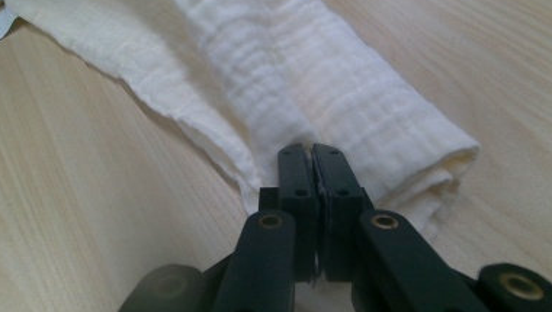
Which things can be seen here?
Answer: A whitish cloth, a black gripper, a wood-grain surface and a small bit of something pale at the top left edge are in view.
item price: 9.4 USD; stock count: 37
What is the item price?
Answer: 9.4 USD
What's the camera's distance to the point at column 177, row 151?
Answer: ~5.0 inches.
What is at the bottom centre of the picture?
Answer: It is a black gripper with two fingers.
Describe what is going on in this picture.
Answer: A black robot gripper reaches in from the bottom of the picture, with its two fingers close together at a cream-white cloth. The cloth has a crinkled texture and lies folded on a light surface with a wood grain.
Distance of the folded cloth at column 321, row 87 from the lens?
Answer: ~4.8 inches.
